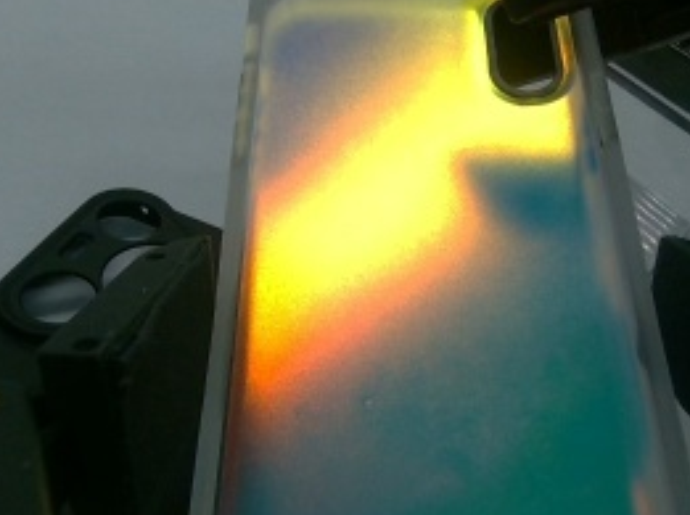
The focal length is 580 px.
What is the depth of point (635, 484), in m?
0.080
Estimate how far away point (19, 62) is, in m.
0.238
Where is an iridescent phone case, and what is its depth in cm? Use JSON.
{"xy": [440, 442], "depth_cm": 8.3}
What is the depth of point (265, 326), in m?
0.092
